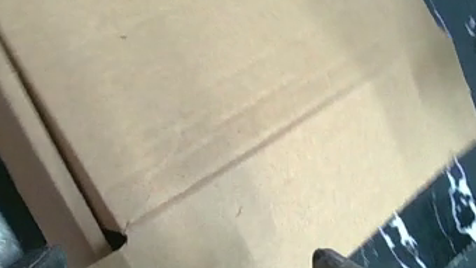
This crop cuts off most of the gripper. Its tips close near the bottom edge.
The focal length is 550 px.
Operator: Question for the scene: gripper goes 4 inches ahead in its facing direction — is the box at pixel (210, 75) still beyond it?
Robot: No.
Operator: Is the arm lined up on the box, give or take 2 inches?
Robot: Yes.
